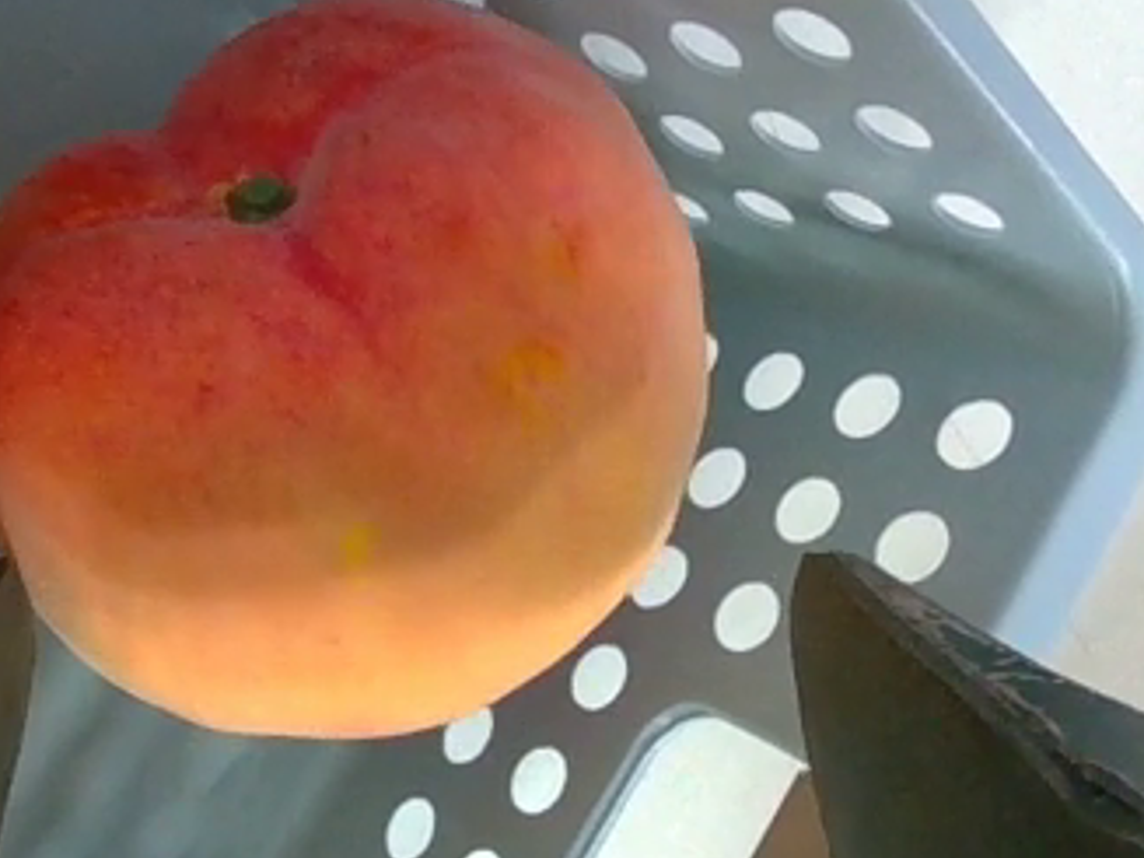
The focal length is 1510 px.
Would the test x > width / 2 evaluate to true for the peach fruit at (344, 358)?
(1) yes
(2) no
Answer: 2
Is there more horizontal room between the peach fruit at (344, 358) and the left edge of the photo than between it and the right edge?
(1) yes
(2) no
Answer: 2
